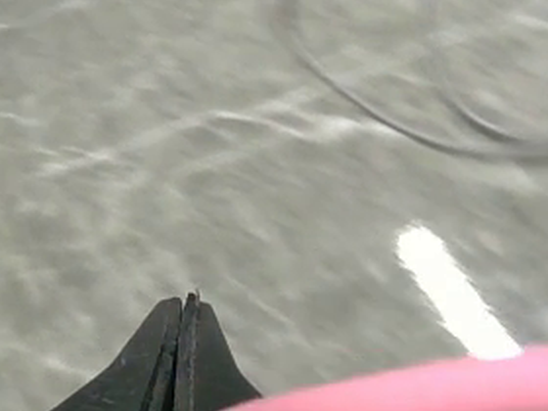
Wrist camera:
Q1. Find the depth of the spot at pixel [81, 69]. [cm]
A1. Roughly 45.4 cm

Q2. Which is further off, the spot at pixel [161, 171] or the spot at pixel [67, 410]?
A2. The spot at pixel [161, 171]

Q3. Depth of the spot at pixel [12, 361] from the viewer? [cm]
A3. Roughly 36.0 cm

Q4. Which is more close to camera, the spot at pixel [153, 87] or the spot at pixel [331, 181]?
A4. The spot at pixel [331, 181]

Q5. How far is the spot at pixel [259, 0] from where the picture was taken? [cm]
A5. Roughly 42.6 cm

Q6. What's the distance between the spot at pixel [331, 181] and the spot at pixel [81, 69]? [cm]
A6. Roughly 18.9 cm

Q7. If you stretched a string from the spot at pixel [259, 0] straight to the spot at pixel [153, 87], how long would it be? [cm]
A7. Roughly 7.5 cm

